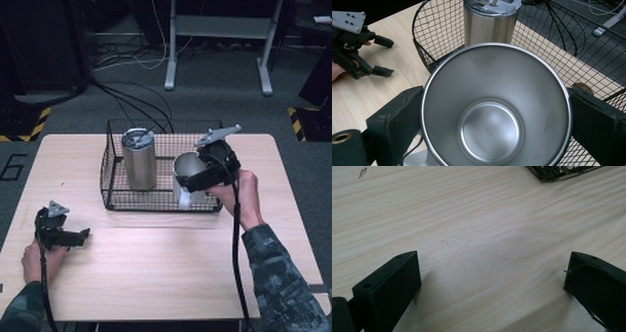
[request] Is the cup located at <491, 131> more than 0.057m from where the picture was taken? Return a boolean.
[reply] True
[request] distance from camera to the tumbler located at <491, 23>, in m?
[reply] 0.213m
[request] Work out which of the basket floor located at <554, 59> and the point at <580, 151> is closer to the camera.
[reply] The point at <580, 151>
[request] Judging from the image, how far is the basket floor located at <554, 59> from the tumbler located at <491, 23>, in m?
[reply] 0.262m
